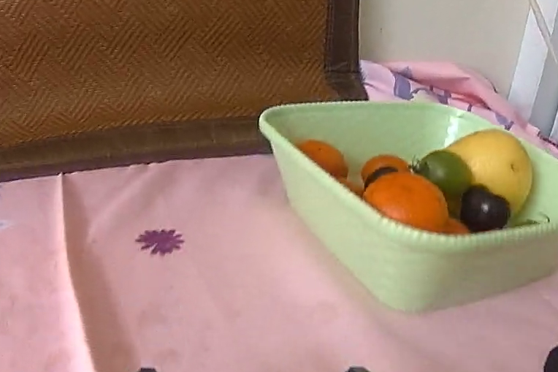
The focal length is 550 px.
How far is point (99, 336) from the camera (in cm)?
22.4
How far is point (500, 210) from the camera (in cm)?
27.1
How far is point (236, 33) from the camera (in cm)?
43.3
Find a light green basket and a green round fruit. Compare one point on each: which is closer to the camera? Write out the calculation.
Light green basket: pixel (414, 270), depth ≈ 22.9 cm
Green round fruit: pixel (442, 168), depth ≈ 27.8 cm
Comparison: 22.9 < 27.8
Closer to the camera: light green basket
